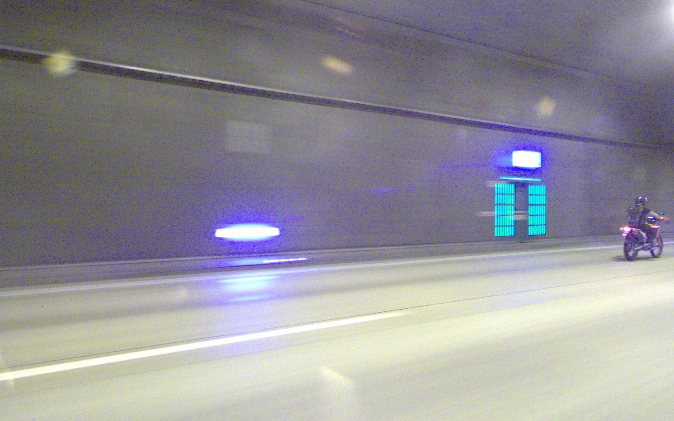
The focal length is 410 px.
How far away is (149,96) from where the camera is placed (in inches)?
344

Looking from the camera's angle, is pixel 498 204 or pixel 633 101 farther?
pixel 633 101

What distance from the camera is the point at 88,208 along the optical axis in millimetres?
8204

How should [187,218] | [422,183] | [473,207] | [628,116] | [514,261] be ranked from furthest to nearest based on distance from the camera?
[628,116]
[473,207]
[422,183]
[514,261]
[187,218]

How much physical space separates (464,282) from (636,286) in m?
3.04

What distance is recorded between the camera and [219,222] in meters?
9.53

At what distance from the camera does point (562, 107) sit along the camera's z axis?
1601 centimetres

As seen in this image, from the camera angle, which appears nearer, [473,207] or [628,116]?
[473,207]

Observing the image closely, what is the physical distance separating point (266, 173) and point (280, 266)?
2.41 metres

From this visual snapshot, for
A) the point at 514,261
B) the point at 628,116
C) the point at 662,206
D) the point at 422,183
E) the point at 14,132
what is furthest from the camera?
the point at 662,206

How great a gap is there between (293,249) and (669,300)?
24.6ft

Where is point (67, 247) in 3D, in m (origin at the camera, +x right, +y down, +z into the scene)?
(-5.20, 0.70, 8.10)

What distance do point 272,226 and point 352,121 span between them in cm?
353

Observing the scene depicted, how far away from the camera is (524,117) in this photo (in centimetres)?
1490

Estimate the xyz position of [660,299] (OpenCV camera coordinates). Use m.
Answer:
(5.01, 1.33, 6.32)

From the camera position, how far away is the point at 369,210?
1154 centimetres

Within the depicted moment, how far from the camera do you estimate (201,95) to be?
922 cm

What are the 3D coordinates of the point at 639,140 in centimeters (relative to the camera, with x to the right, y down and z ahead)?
(1384, -308, 1850)

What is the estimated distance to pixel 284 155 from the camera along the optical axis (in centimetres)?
1029

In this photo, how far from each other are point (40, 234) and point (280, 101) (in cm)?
566

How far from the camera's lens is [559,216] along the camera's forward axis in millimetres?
16024

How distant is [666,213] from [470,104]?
14.1m

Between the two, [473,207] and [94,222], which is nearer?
[94,222]
